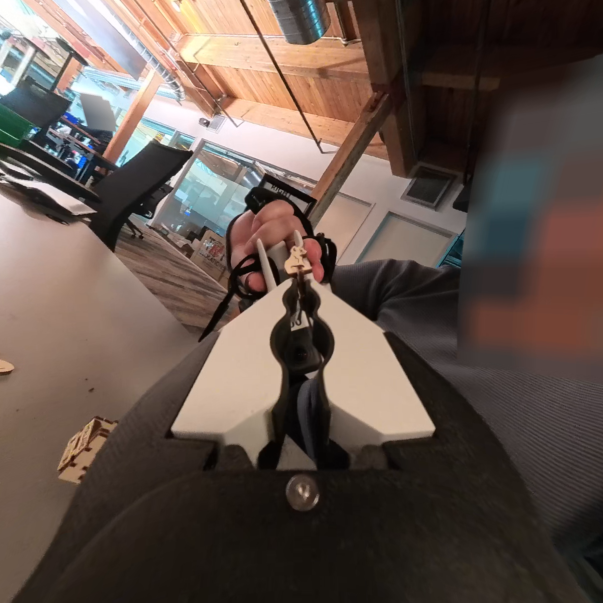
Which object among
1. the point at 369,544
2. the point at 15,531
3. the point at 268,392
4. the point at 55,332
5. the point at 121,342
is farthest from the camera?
the point at 121,342

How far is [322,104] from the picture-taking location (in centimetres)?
425.7

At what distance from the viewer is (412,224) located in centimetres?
369.9

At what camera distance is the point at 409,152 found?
3545 mm

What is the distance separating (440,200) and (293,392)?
12.916ft

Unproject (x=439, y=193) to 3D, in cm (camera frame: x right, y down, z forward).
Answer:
(184.2, -143.9, 358.9)

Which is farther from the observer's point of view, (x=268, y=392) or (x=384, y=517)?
(x=268, y=392)

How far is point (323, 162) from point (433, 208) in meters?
1.91

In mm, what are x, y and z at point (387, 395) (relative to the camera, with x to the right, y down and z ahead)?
(24, 26, 72)

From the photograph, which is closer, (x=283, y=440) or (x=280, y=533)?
(x=280, y=533)

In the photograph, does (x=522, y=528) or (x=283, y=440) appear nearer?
(x=522, y=528)

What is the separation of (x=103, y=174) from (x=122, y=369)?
16.605 feet

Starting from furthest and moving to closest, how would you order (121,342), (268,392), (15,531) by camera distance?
1. (121,342)
2. (15,531)
3. (268,392)

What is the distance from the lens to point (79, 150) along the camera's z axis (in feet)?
13.00

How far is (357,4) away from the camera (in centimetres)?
217.8

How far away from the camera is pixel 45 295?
264mm

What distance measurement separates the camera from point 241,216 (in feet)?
0.89

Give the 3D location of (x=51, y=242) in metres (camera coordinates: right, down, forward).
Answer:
(-0.356, -0.084, 0.393)

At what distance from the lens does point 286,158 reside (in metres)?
4.76

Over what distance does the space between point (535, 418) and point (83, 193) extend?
3.668 feet

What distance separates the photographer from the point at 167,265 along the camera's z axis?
395.4 centimetres

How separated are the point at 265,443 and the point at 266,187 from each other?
3.549 feet

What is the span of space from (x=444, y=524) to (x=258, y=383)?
51 millimetres
